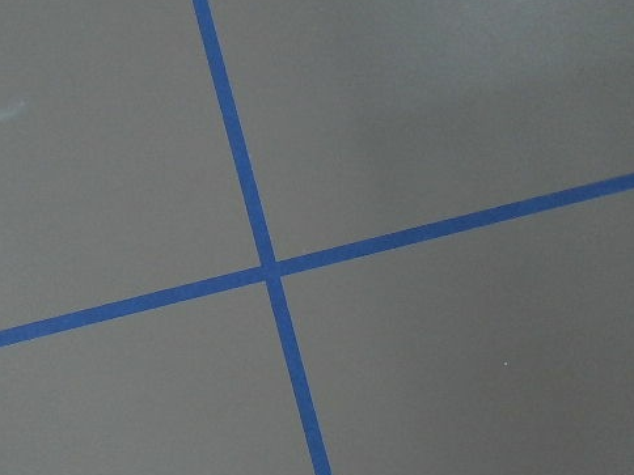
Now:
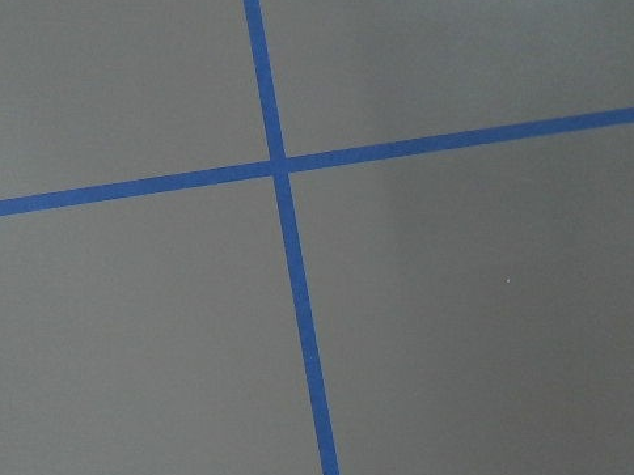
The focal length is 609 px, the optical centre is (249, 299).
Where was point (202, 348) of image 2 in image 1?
[211, 459]
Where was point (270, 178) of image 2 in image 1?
[263, 283]
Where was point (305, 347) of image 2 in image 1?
[312, 448]
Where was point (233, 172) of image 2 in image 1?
[226, 281]
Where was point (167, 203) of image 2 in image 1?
[163, 318]
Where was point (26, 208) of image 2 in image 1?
[26, 336]
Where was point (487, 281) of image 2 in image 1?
[485, 366]
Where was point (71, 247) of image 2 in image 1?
[73, 371]
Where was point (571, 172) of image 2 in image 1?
[557, 249]
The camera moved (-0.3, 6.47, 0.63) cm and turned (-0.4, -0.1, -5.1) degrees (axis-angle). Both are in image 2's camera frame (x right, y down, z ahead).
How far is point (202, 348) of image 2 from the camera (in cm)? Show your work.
Match in image 1: (211, 459)
Lens distortion: small
With the camera's turn undone = (211, 459) rotated by (0.4, 0.1, 5.1) degrees = (198, 450)
Disparity in y = 450 − 348 = 102 px
Pixels from centre = 450 − 299 = 151 px
Depth = (focal length × move down − pixels from centre × move ahead) ÷ disparity = (609 × 6.47 − 151 × 0.63) ÷ 102 = (3940.23 − 95.13) ÷ 102 = 3845.1 ÷ 102 = 37.7 cm
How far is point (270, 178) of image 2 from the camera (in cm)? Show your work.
Match in image 1: (263, 283)
Lens distortion: small
With the camera's turn undone = (263, 283) rotated by (0.4, 0.1, 5.1) degrees = (266, 280)
Disparity in y = 280 − 178 = 102 px
Pixels from centre = 280 − 299 = -19 px
Depth = (focal length × move down − pixels from centre × move ahead) ÷ disparity = (609 × 6.47 − (-19) × 0.63) ÷ 102 = (3940.23 − (-11.97)) ÷ 102 = 3952.2 ÷ 102 = 38.7 cm
